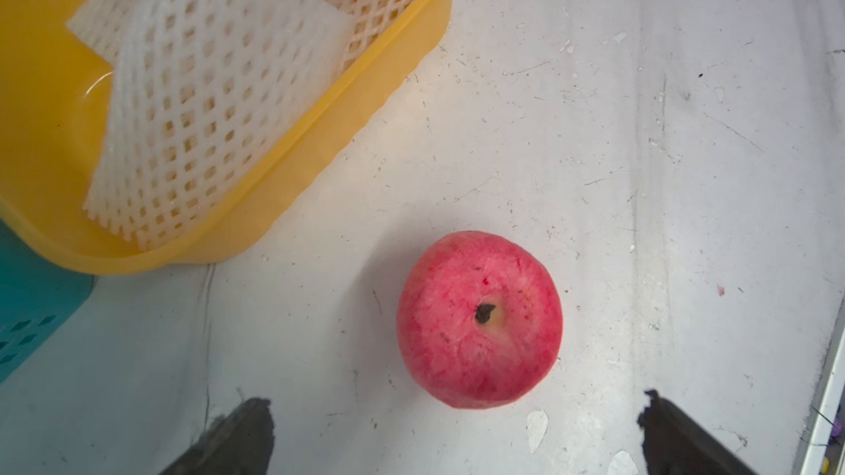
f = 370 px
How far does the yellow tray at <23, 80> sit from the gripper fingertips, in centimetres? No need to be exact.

The fingertips are 27 cm from the yellow tray at <23, 80>.

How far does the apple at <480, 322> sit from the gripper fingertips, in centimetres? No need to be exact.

The fingertips are 5 cm from the apple at <480, 322>.

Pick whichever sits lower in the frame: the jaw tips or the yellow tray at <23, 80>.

In the frame, the jaw tips appear lower than the yellow tray at <23, 80>.

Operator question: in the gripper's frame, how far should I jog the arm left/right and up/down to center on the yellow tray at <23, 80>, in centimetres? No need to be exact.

The sideways and vertical offset from the gripper's axis to the yellow tray at <23, 80> is 23 cm left and 6 cm up.

